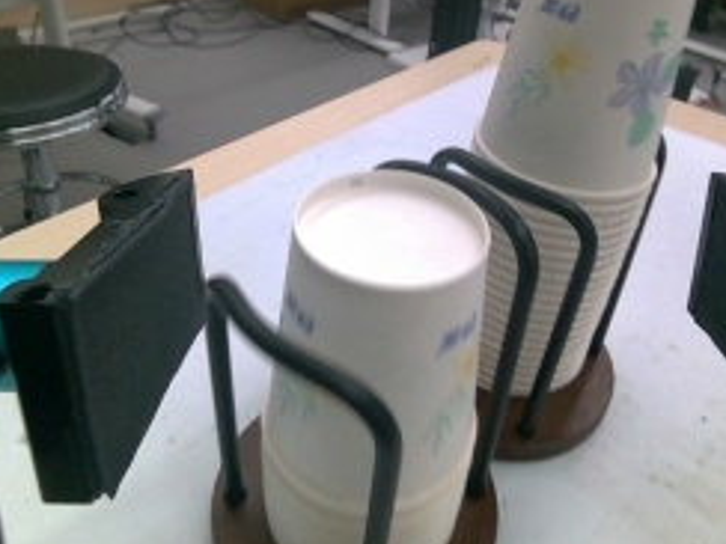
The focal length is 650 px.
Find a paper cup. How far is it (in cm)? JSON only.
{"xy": [584, 81], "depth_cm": 21.1}
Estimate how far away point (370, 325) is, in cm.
15.8
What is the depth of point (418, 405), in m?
0.172
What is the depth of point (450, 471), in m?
0.201
